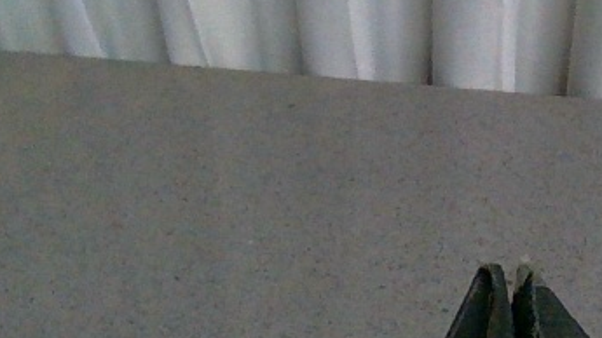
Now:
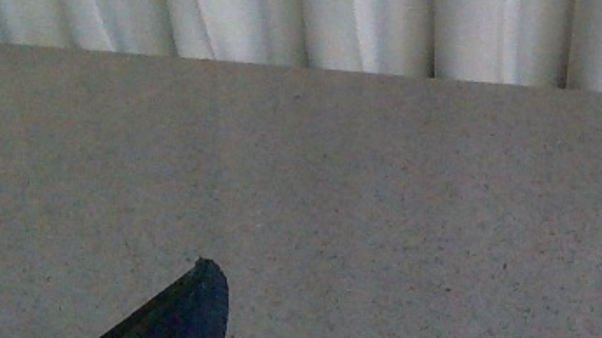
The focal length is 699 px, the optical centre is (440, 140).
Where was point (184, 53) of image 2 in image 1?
[176, 59]
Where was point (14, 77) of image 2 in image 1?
[3, 85]
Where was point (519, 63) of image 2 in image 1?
[518, 70]
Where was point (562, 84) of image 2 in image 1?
[562, 92]
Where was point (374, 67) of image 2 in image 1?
[370, 73]
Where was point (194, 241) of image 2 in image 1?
[183, 259]
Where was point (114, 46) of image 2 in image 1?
[105, 52]
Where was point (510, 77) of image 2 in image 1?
[509, 84]
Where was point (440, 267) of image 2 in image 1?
[437, 286]
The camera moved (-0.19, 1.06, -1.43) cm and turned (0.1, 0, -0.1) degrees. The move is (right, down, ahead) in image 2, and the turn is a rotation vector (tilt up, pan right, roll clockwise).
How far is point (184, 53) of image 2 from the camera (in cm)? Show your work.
Same point in image 1: (176, 59)
Lens distortion: small
Without the rotation = (176, 59) rotated by (-0.1, 0, 0.1) degrees = (176, 60)
Parallax in x = 176 - 184 = -8 px, too small to triangulate
Depth ~ 72.4 cm
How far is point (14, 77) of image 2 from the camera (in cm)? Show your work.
Same point in image 1: (3, 85)
Lens distortion: small
Without the rotation = (3, 85) rotated by (-0.1, 0, 0.1) degrees = (3, 85)
Parallax in x = 3 - 14 = -11 px
Pixels from centre = 3 - 440 = -437 px
Depth = (focal length * move right - pixels from centre * move ahead) / parallax = (699 * (-0.19) - (-437) * (-1.43)) / (-11) = (-132.81 - 624.91) / (-11) = -757.72 / (-11) = 68.9 cm
